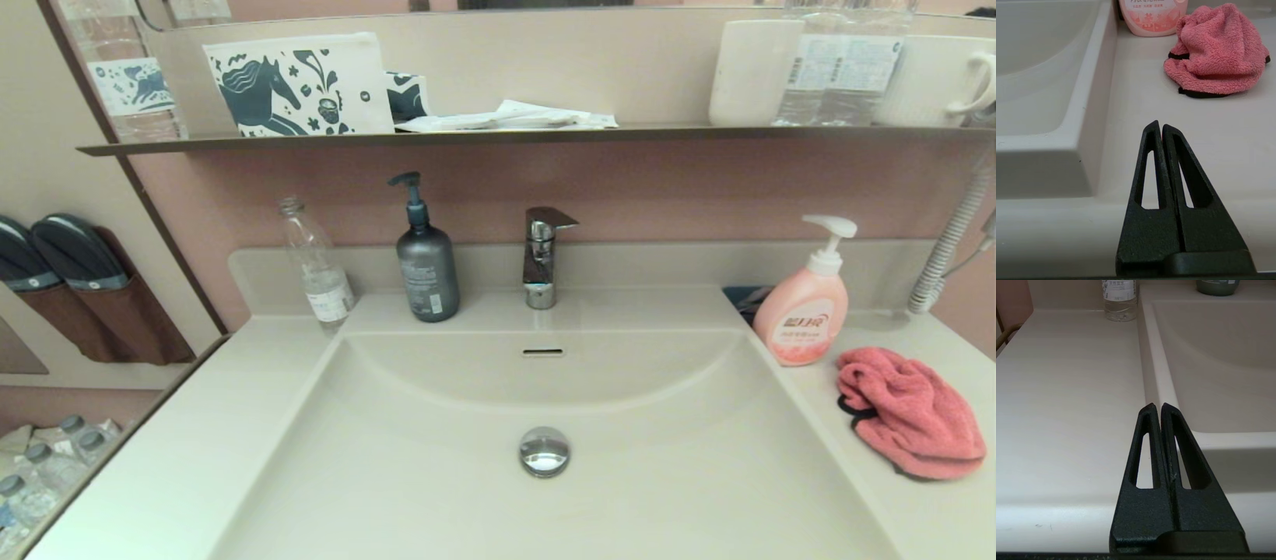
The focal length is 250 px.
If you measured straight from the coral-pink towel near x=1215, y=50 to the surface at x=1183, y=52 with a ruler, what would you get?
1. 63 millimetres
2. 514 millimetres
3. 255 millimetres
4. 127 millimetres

1. 63 millimetres

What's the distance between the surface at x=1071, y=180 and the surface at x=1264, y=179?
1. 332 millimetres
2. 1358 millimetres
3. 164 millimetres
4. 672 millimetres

3. 164 millimetres

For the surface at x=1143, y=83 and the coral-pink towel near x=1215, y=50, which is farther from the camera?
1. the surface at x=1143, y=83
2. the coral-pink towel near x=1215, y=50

1. the surface at x=1143, y=83

